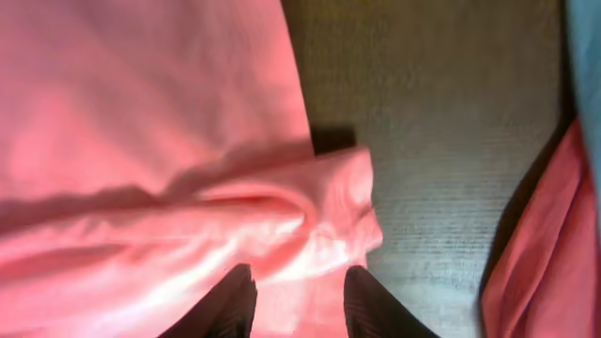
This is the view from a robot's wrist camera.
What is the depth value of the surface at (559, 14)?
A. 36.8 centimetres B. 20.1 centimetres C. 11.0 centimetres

C. 11.0 centimetres

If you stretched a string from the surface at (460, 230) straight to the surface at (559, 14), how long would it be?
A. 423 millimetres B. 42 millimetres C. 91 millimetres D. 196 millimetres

C. 91 millimetres

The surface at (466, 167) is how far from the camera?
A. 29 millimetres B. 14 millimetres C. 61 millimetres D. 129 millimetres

D. 129 millimetres

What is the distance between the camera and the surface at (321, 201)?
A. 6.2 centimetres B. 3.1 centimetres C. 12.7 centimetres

C. 12.7 centimetres

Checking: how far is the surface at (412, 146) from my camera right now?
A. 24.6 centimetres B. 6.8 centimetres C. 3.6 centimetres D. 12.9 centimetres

D. 12.9 centimetres

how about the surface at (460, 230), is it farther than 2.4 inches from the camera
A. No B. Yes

B. Yes

